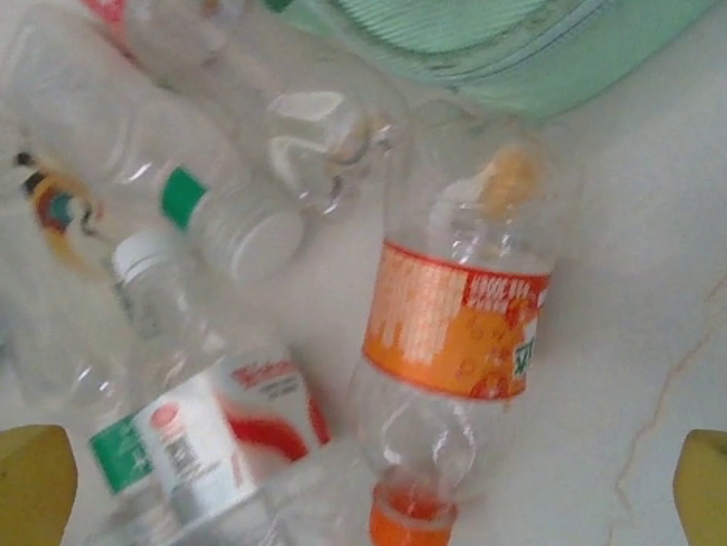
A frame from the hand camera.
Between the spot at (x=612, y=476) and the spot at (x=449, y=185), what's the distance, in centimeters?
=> 12.0 cm
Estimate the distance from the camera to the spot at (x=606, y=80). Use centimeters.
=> 19.9 cm
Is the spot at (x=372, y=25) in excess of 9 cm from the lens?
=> yes
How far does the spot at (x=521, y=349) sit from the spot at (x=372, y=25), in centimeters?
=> 10.6 cm
